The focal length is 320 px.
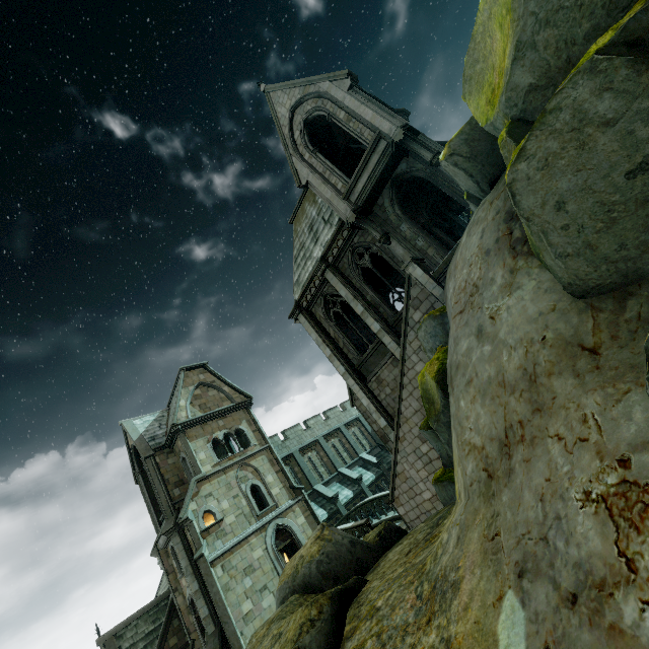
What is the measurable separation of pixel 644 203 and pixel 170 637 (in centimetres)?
3362

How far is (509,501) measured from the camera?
12.4 ft

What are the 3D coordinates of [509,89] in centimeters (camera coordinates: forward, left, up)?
(557, -318, 403)

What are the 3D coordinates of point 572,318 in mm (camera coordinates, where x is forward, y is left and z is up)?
(4043, -3089, 69)

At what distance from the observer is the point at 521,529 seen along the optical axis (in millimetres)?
3379

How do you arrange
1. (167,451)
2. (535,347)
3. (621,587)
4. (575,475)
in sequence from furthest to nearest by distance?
(167,451)
(535,347)
(575,475)
(621,587)

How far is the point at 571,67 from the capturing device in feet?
16.0

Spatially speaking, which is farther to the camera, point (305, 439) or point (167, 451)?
point (305, 439)

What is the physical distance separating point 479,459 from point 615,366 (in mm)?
2239

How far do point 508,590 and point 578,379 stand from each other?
2.26m

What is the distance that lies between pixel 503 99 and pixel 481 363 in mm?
4646

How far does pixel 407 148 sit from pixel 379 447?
2914 centimetres

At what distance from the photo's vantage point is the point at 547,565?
2.87 m

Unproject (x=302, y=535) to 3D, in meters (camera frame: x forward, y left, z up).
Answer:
(21.83, 1.47, -14.22)

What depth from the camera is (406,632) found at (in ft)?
13.7

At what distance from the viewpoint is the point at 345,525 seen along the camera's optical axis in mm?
15820

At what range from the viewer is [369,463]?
3139cm

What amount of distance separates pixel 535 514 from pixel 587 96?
4435mm

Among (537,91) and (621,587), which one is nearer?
(621,587)

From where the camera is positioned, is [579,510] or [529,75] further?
[529,75]

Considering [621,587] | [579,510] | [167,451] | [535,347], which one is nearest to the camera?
[621,587]

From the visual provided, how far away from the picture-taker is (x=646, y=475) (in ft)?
7.98

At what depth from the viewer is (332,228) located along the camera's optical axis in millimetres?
17609
